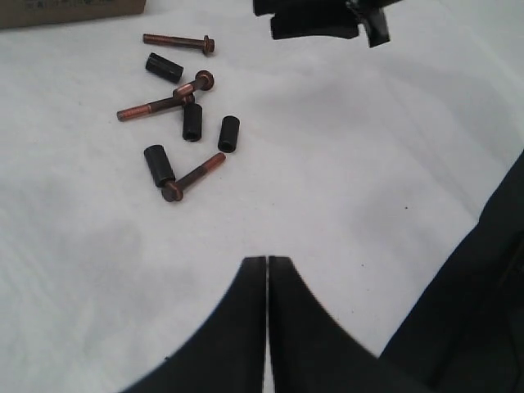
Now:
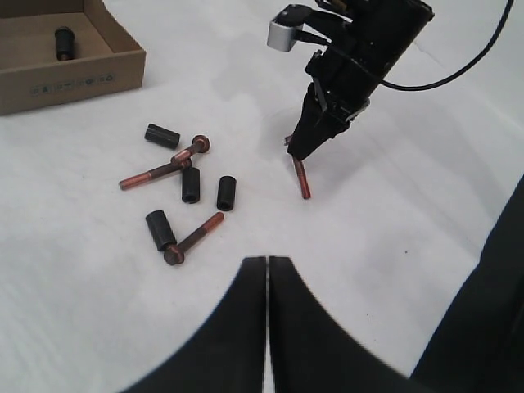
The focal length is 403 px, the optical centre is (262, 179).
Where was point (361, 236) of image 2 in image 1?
[363, 188]
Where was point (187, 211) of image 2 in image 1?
[188, 149]
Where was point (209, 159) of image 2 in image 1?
[212, 96]
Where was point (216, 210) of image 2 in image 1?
[217, 151]
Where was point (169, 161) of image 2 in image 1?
[170, 95]
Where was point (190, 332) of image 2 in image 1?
[185, 269]
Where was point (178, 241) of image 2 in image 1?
[177, 178]
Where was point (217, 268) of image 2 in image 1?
[215, 209]
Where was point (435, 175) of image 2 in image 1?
[442, 133]
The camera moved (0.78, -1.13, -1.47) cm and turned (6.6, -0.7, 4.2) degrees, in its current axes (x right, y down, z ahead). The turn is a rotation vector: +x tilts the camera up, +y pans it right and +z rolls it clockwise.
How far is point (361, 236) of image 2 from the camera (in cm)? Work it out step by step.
Same point in image 1: (363, 188)
Lens distortion: small
With the camera's turn undone = (363, 188) rotated by (-6.6, 0.7, -4.2) degrees = (371, 227)
Disparity in x = 371 - 361 = 10 px
Pixels from centre = 371 - 262 = 109 px
Depth = (focal length × move right - pixels from centre × move ahead) / disparity = (403 × 0.78 - 109 × (-1.47)) / 10 = (314.34 - (-160.23)) / 10 = 474.57 / 10 = 47.5 cm
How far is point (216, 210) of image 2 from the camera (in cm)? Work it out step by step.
Same point in image 1: (217, 151)
Lens distortion: small
With the camera's turn undone = (217, 151) rotated by (-6.6, 0.7, -4.2) degrees = (222, 201)
Disparity in y = 201 - 210 = -9 px, too small to triangulate
Depth by eye ≈ 42.5 cm
